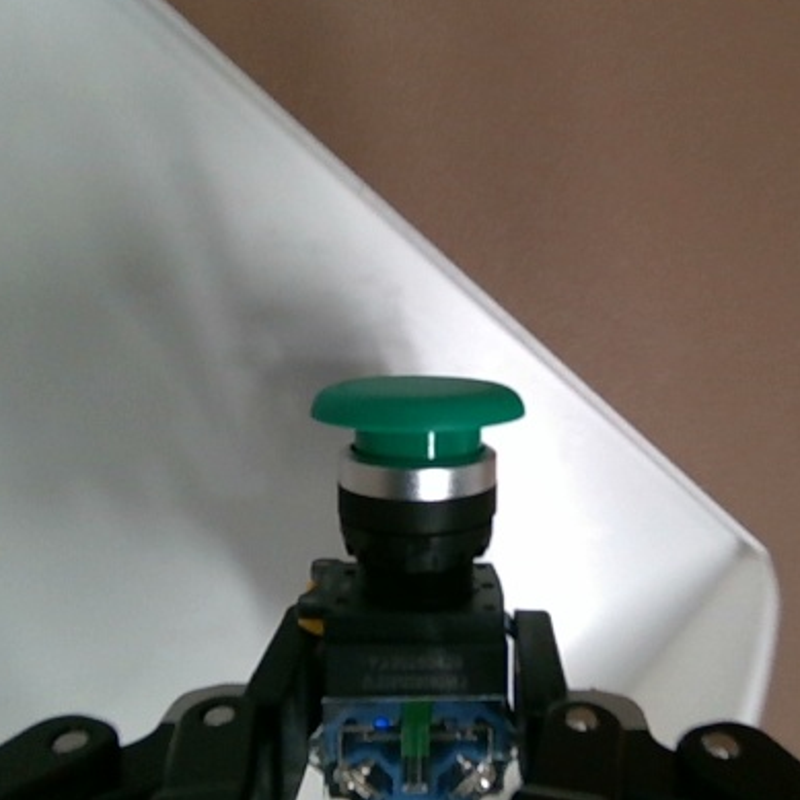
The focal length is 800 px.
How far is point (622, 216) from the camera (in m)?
0.290
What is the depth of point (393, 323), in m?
0.210
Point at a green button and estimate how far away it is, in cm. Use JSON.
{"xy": [414, 420], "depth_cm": 13.5}
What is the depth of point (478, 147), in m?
0.279
